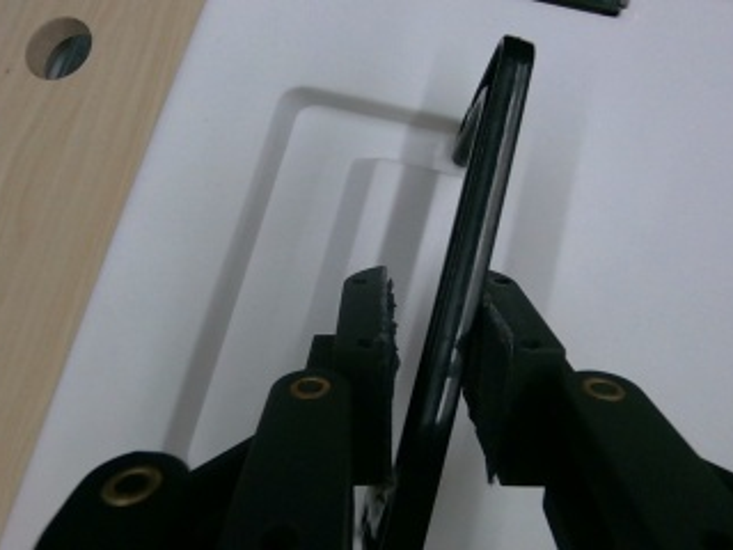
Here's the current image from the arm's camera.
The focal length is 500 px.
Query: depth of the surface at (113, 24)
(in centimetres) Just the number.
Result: 35.9
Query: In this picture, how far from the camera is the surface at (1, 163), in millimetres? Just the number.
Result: 343
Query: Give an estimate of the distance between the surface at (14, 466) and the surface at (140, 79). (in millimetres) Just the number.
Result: 257
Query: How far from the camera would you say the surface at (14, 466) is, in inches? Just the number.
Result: 11.5
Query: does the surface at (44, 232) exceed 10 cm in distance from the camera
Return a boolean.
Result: True
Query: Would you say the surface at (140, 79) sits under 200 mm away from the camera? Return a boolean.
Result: False
